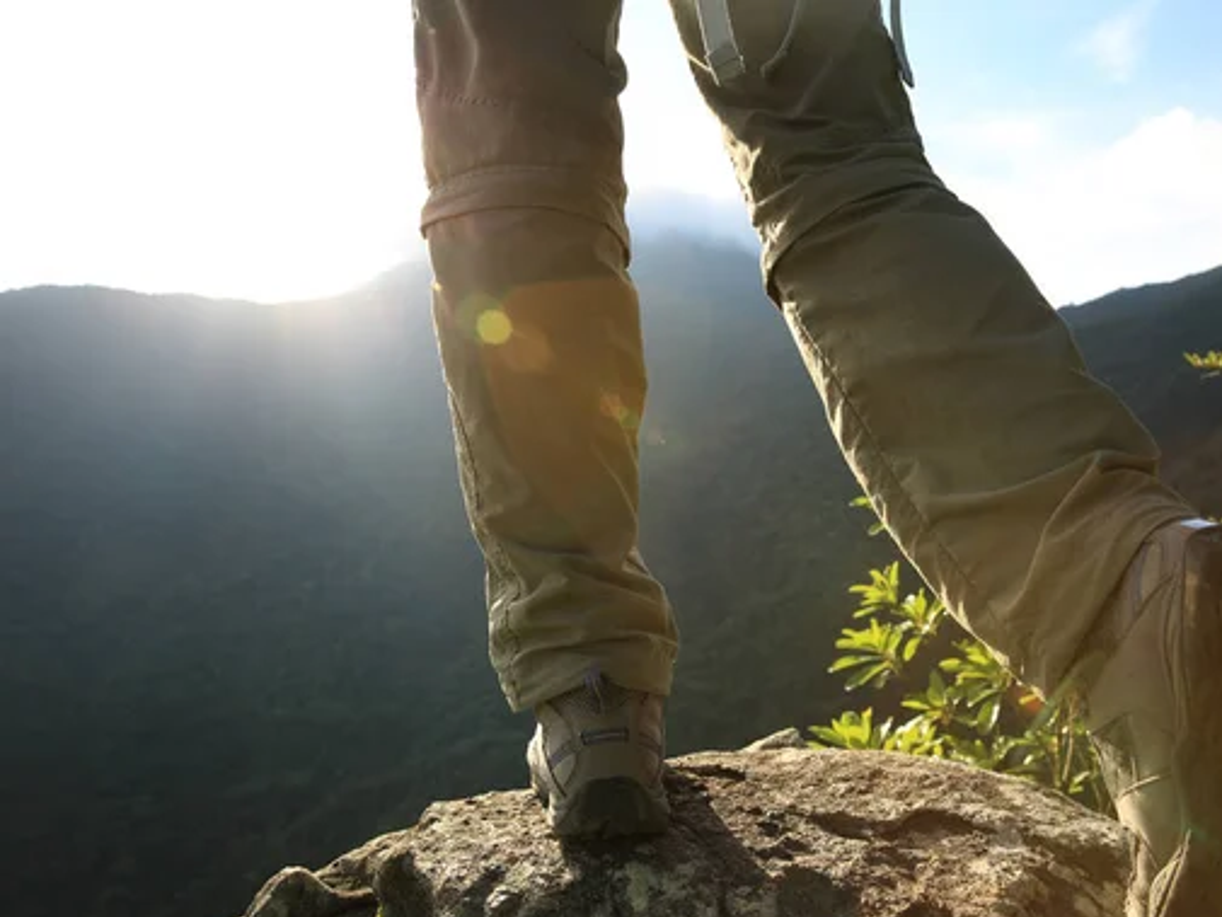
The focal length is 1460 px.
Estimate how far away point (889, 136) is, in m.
0.91
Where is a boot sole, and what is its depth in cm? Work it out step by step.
Pixel: (608, 811)
Edge pixels: (548, 811), (669, 809)
Size in the image = √((669 - 548)² + (811 - 809)²) = 121 px
Real size ≈ 8.1 cm
Distance from the camera = focal length × real size / size in the image = 1460 × 8.1 / 121 = 97.7 cm
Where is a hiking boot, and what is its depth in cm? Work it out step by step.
Pixel: (601, 760)
Edge pixels: (589, 676), (611, 835)
Size in the image = √((611 - 589)² + (835 - 676)²) = 161 px
Real size ≈ 10.9 cm
Distance from the camera = focal length × real size / size in the image = 1460 × 10.9 / 161 = 98.8 cm
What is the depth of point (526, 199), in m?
0.98
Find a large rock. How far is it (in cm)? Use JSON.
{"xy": [717, 879], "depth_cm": 95.0}
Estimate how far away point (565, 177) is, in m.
0.99
